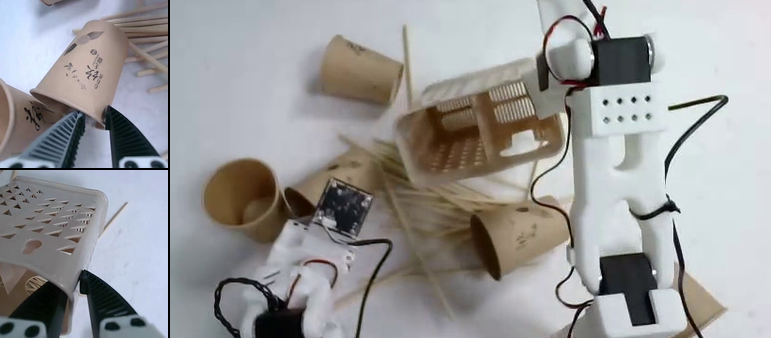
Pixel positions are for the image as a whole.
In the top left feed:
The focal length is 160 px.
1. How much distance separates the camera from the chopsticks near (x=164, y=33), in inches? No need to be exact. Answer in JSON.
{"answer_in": 6}
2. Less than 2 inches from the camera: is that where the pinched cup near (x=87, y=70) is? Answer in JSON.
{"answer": false}
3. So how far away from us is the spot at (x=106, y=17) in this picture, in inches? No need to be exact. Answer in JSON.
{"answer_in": 7}
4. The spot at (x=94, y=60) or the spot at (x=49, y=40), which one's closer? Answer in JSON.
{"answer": "spot at (x=94, y=60)"}
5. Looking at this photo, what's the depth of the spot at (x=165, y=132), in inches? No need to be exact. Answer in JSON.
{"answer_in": 6}
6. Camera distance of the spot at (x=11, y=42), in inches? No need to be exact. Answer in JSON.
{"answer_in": 9}
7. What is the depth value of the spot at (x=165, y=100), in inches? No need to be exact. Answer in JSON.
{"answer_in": 6}
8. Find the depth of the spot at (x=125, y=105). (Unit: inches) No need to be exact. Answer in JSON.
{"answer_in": 6}
